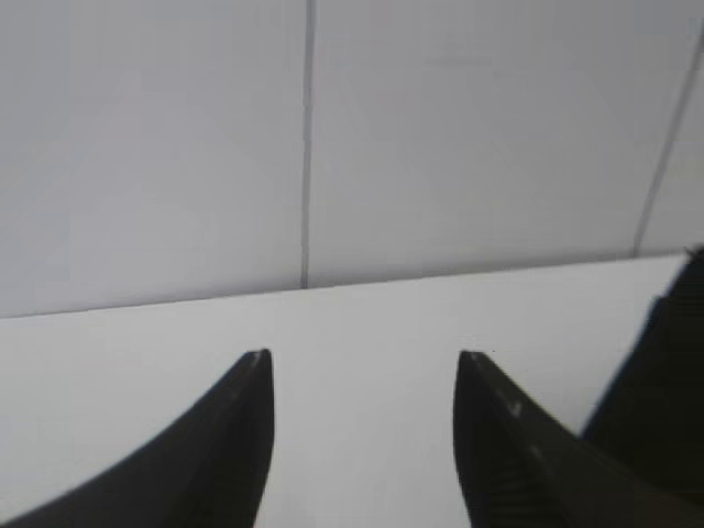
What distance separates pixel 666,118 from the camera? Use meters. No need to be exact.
0.58m
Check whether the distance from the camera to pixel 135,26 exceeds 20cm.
yes
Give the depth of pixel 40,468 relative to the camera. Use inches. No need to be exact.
14in
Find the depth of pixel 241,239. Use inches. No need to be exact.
21in
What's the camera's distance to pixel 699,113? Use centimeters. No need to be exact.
58cm
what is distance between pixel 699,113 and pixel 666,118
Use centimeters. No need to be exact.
4cm
